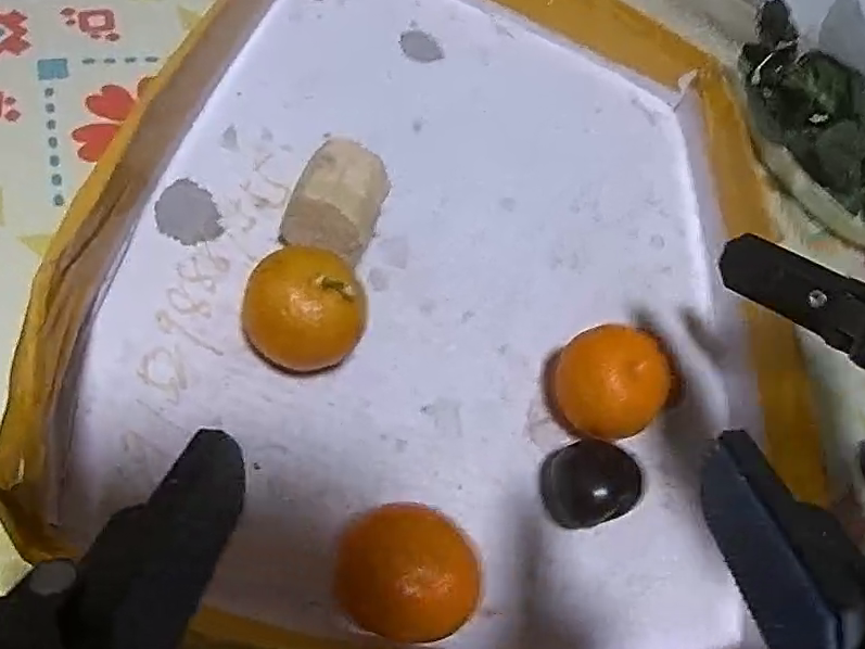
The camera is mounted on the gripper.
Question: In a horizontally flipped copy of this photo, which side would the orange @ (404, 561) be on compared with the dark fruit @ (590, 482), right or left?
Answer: right

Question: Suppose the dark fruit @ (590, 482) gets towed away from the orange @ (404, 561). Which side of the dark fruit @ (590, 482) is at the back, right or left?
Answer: left

